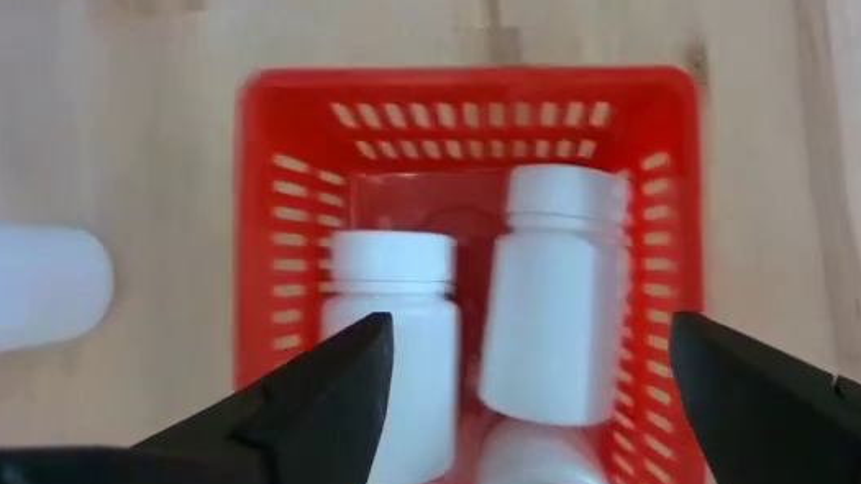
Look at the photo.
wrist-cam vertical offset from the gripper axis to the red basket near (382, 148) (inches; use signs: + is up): 1.0
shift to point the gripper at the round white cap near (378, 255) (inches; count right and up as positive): (-1.7, 0.1)
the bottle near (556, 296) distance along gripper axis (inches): 1.5
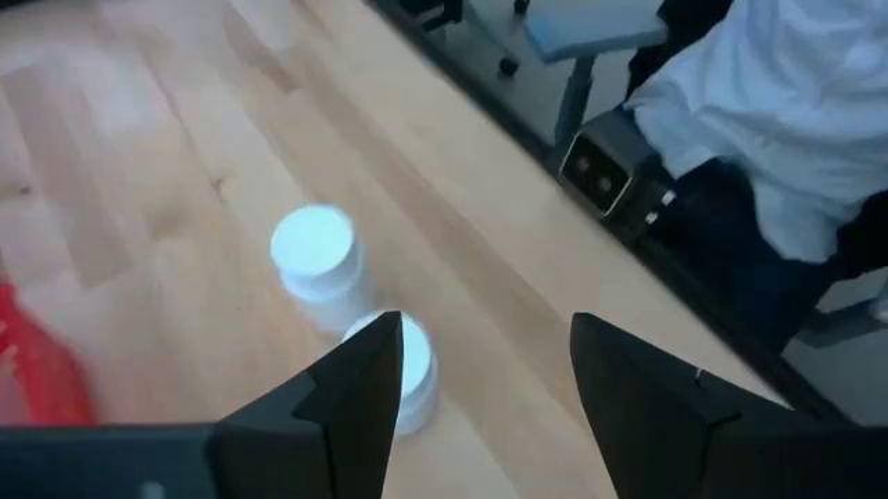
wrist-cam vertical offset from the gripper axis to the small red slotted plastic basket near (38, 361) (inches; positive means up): -2.0
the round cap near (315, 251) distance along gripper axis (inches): 3.1
